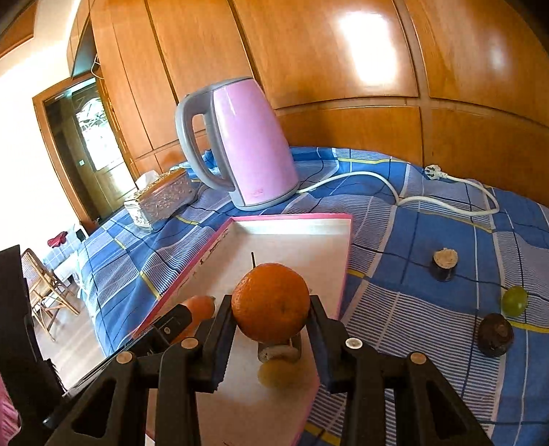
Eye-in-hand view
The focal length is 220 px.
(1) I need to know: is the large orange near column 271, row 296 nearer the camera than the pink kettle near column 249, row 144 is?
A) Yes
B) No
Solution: A
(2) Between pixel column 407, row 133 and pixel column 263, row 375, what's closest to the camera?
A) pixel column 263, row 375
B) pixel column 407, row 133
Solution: A
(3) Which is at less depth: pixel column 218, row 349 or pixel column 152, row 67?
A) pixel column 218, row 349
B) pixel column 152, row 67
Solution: A
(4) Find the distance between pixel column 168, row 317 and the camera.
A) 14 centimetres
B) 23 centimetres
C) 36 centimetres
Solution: A
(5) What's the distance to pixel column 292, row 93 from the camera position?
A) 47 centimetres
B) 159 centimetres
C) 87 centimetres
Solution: A
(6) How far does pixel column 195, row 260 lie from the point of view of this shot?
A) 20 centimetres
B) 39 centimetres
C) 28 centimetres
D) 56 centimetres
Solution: C
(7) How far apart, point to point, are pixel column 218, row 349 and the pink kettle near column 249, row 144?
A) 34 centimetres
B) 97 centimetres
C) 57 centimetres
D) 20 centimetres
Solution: A
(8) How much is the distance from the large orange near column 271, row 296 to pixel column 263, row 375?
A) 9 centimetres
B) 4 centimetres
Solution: A
